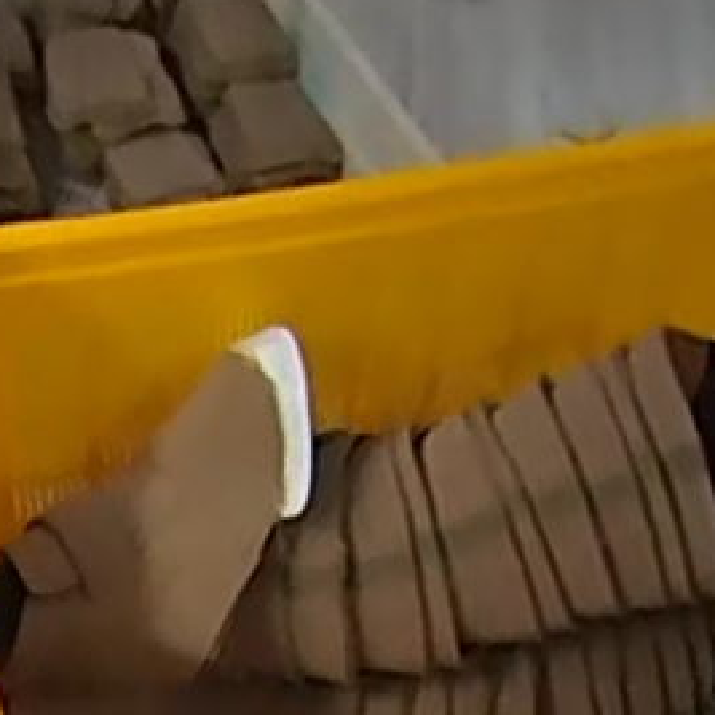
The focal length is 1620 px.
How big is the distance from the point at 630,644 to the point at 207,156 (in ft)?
2.40

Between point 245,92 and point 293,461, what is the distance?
0.65 metres

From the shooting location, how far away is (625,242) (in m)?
1.21

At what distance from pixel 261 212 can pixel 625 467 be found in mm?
285

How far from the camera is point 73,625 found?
0.99m

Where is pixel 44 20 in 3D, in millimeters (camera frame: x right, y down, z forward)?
(-328, -352, 1718)

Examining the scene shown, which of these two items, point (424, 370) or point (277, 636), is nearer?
point (277, 636)

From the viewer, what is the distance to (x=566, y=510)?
3.452ft

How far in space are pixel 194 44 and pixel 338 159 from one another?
199 millimetres

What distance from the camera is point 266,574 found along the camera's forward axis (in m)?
1.02

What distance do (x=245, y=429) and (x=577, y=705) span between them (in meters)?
0.31

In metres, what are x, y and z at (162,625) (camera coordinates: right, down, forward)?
(-0.121, 0.166, 0.991)

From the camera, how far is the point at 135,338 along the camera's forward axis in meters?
1.08

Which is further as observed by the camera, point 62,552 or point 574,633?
point 574,633

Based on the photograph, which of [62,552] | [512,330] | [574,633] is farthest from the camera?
[512,330]

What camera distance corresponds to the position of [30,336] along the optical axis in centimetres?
105.4

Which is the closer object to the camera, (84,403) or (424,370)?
(84,403)

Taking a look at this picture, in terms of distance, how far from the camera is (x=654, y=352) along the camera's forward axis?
1094 mm

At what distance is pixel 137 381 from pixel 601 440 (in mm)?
315

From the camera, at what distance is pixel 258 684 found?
1.05 metres

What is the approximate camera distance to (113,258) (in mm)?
1027

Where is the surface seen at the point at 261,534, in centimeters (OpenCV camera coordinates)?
(-6.0, 11.0, 101.0)

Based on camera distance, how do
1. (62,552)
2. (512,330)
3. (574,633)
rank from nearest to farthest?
(62,552)
(574,633)
(512,330)
